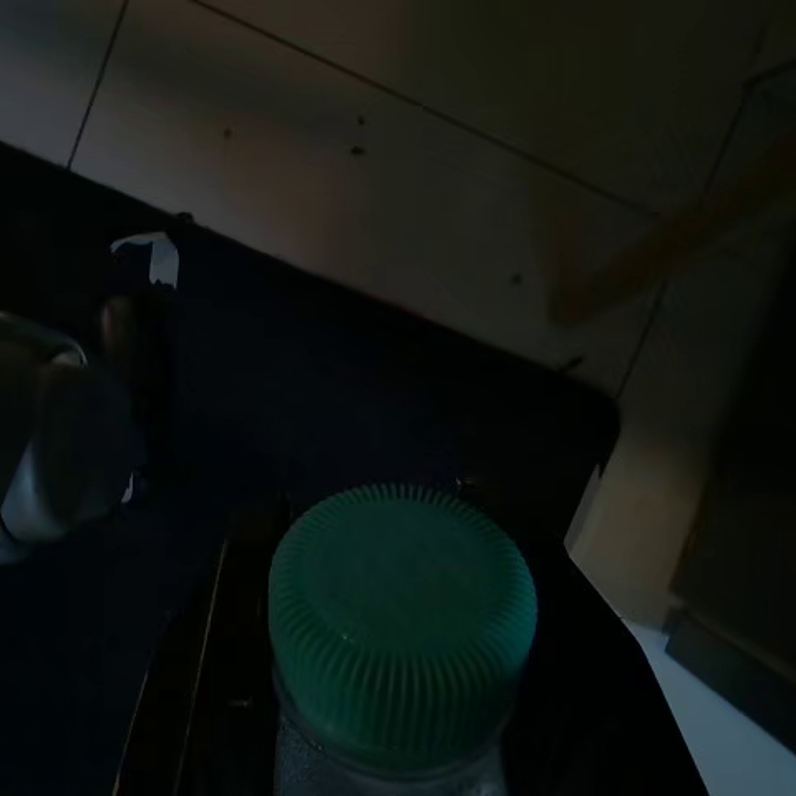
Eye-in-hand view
(1) teleop here, will the green cap fit between the pads at 2 inches open?
Solution: yes
